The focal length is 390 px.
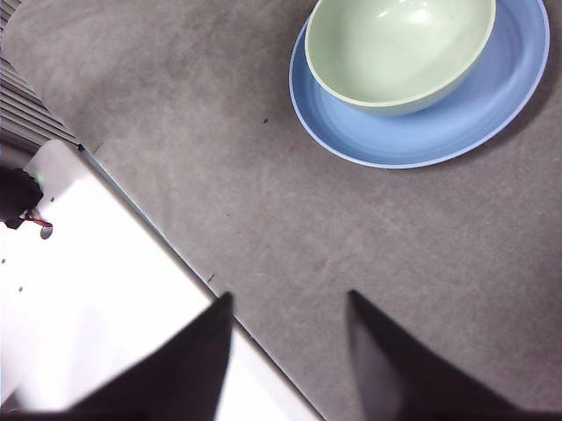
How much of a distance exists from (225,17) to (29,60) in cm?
31.5

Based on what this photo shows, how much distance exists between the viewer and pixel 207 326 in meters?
0.097

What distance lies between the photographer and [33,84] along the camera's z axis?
53.6 centimetres

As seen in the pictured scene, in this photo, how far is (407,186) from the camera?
31.9cm

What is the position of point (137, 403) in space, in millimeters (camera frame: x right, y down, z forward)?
(-26, 33, 68)

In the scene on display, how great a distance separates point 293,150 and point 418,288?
0.162 meters

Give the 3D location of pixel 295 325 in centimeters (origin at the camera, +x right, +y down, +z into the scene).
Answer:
(0.6, 9.5, 32.1)

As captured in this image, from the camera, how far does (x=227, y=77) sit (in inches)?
16.35

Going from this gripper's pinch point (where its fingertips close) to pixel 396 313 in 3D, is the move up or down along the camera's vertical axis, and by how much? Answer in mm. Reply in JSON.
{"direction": "down", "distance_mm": 48}

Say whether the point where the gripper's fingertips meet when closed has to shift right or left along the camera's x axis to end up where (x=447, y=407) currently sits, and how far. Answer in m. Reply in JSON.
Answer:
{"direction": "right", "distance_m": 0.026}

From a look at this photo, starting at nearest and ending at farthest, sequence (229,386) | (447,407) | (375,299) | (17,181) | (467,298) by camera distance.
(447,407) < (467,298) < (375,299) < (229,386) < (17,181)

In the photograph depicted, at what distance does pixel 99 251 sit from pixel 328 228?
0.808ft

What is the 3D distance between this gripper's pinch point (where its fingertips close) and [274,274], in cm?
21.8

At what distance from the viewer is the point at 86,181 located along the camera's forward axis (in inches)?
17.65

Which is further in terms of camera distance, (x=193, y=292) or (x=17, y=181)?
(x=17, y=181)

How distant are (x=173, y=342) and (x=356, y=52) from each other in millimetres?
328

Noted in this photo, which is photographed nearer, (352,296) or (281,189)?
(352,296)

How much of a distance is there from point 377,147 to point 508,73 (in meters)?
0.111

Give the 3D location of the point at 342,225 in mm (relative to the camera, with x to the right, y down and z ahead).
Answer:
(45, 14, 329)

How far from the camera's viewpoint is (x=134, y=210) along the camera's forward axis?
41.7 centimetres

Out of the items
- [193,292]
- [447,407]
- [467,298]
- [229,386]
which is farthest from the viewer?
[193,292]

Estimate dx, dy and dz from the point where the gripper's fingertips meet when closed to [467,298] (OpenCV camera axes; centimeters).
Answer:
(12.6, 3.4, 15.8)

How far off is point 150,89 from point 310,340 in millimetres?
328

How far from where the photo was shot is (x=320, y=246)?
33.1cm

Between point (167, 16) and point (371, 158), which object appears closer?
point (371, 158)

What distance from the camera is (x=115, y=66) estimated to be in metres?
0.484

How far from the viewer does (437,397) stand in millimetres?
69
